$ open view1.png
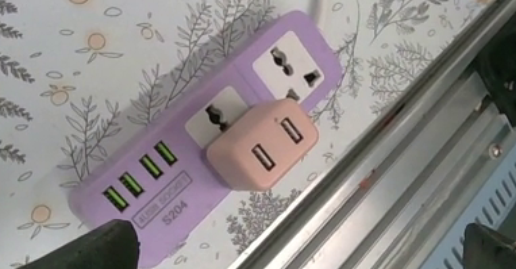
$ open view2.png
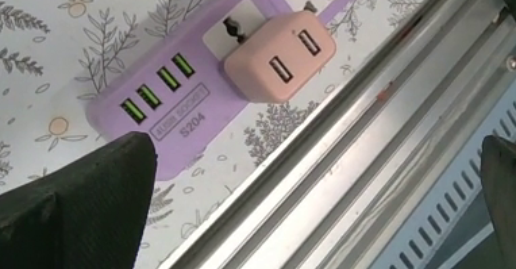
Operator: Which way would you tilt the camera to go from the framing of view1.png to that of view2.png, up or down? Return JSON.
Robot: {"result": "down"}
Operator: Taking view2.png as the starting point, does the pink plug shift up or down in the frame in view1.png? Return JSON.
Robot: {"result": "down"}
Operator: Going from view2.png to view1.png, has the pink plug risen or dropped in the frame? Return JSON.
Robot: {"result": "dropped"}
